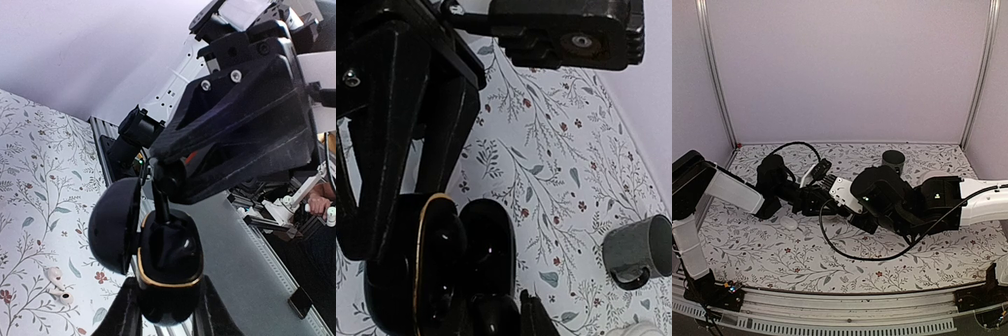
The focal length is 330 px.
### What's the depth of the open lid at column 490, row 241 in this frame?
11.5 cm.

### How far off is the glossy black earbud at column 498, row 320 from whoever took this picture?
8.5 cm.

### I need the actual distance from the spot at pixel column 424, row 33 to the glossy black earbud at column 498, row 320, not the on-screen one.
9.8 cm.

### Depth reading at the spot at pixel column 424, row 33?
11.1 cm.

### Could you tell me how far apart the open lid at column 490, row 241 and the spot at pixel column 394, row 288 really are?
3.7 cm.

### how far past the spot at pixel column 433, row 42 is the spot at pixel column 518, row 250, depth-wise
27.0 cm.

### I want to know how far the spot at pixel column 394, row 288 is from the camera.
9.7 cm.

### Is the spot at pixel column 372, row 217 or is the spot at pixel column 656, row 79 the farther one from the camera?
The spot at pixel column 656, row 79.

